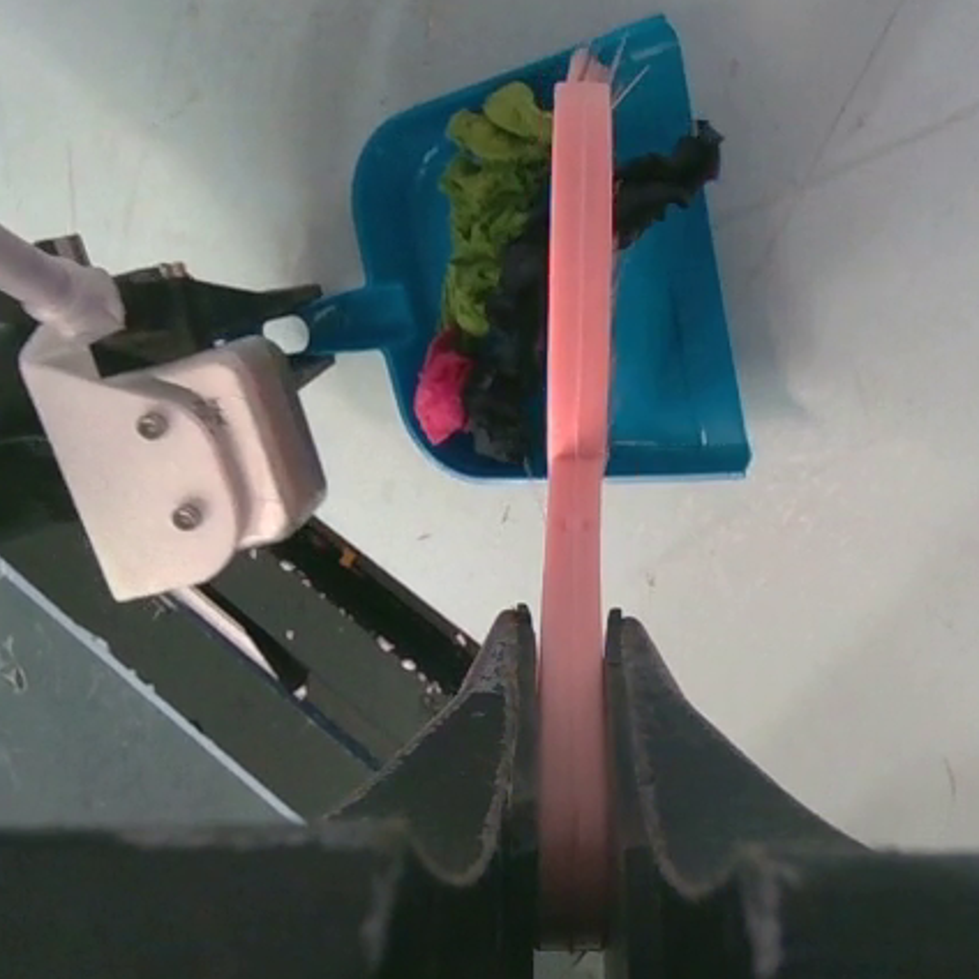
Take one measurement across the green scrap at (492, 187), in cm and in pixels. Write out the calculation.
True size ≈ 7.2 cm
Opposite edges: (475, 332), (505, 87)
Apparent size = √((505 − 475)² + (332 − 87)²) = 247 px
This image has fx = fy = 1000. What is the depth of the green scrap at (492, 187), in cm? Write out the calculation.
Distance = focal length × true size ÷ apparent size = 1000 × 7.2 ÷ 247 = 29.1 cm
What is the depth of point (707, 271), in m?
0.293
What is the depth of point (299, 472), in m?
0.211
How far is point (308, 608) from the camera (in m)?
0.422
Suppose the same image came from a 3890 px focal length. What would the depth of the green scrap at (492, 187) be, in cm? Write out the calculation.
Distance = focal length × true size ÷ apparent size = 3890 × 7.2 ÷ 247 = 113.4 cm
